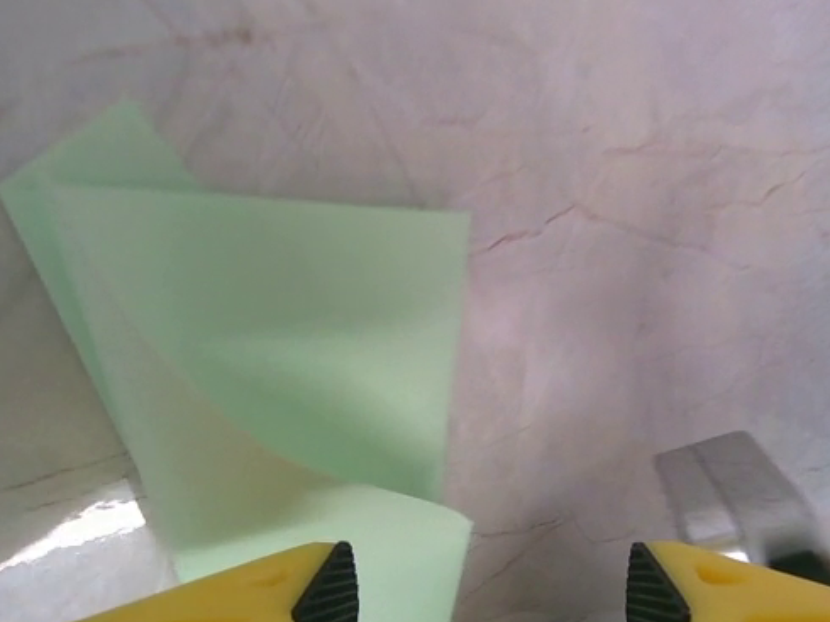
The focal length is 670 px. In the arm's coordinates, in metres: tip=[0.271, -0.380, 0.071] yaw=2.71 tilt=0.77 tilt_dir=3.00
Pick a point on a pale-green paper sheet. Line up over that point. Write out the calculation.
Pale-green paper sheet: pixel (266, 343)
Going straight down, the gripper lands at: (314, 461)
Gap right in the image ≈ -0.008 m
Gap up in the image ≈ 0.026 m
Image right, in the arm's axes = (cos(yaw), sin(yaw)) = (cos(2.71), sin(2.71)) = (-0.908, 0.418)
Image up, in the arm's axes = (-sin(yaw), cos(yaw)) = (-0.418, -0.908)
Move = gap right × image right + gap up × image up = -0.008 × (-0.908, 0.418) + 0.026 × (-0.418, -0.908) = (-0.004, -0.027) m
New position = tip + move = (0.271, -0.380) + (-0.004, -0.027) = (0.267, -0.407) m
Distance to move = √((-0.004)² + (-0.027)²) = 0.027 m
Lined up to begin with (within 0.02 m)? 0.027 ≥ 0.02, so no
